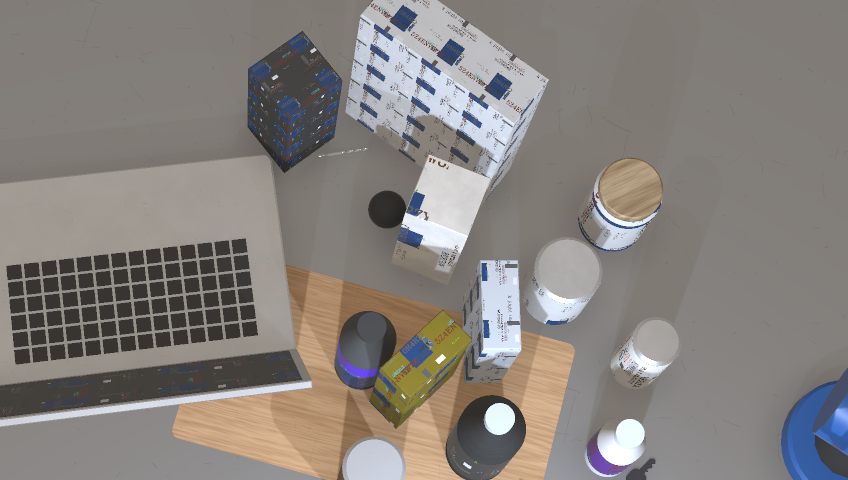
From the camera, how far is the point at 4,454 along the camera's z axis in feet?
6.908

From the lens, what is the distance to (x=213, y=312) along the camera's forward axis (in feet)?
7.069

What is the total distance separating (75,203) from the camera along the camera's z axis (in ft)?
7.134

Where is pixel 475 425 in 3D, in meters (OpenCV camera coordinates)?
(0.052, 0.189, 1.995)

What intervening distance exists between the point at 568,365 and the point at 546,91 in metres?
0.324

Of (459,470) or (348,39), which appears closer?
(459,470)

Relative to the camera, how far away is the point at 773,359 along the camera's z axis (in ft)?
7.259

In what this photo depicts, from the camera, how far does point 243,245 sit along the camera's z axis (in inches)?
85.75

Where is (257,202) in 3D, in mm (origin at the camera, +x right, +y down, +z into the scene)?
(-186, -42, 2194)

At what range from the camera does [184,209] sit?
2.184m

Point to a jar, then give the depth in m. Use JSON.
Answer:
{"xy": [620, 204], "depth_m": 2.108}

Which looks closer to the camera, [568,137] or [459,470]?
[459,470]

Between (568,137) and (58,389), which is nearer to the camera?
(58,389)

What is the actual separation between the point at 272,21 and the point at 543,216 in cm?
38.6

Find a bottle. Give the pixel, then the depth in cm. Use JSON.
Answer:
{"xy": [485, 438], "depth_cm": 198.9}

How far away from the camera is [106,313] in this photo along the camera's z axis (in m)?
2.143

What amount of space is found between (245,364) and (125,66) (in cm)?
39.5

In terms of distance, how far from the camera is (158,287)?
2.157 m

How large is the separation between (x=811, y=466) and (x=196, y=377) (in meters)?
0.678
